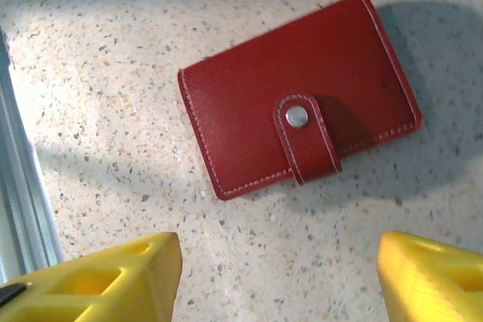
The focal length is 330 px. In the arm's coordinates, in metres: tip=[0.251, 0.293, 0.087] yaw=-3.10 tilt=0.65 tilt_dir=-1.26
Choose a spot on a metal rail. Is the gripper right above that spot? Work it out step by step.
Metal rail: at (21, 199)
Where the gripper would land: (308, 219)
Offset right in the image ≈ -0.182 m
Offset up in the image ≈ 0.009 m
Image right, in the arm's axes = (cos(yaw), sin(yaw)) = (cos(-3.10), sin(-3.10)) = (-0.999, -0.042)
Image up, in the arm's axes = (-sin(yaw), cos(yaw)) = (0.042, -0.999)
Move = offset right × image right + offset up × image up = -0.182 × (-0.999, -0.042) + 0.009 × (0.042, -0.999) = (0.182, -0.001) m
New position = tip + move = (0.251, 0.293) + (0.182, -0.001) = (0.433, 0.292) m
Distance to move = √(0.182² + (-0.001)²) = 0.182 m
Lined up (within 0.02 m)? 0.182 ≥ 0.02, so no
